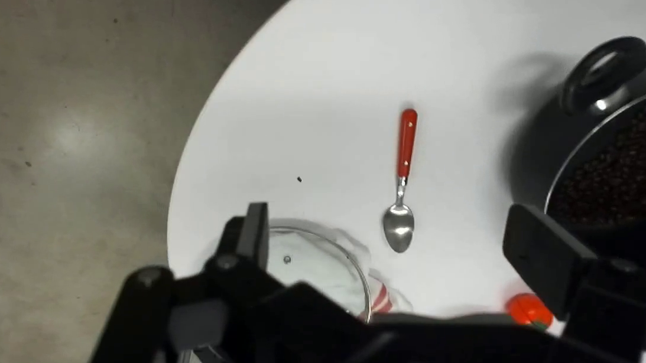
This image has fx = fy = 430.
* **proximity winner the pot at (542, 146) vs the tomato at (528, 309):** the pot
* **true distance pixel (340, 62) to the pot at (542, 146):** 0.24 m
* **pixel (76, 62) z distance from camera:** 1.12 m
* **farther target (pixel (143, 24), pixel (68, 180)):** pixel (68, 180)
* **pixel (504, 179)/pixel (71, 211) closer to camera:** pixel (504, 179)
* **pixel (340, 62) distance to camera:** 0.47 m
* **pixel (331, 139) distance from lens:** 0.51 m
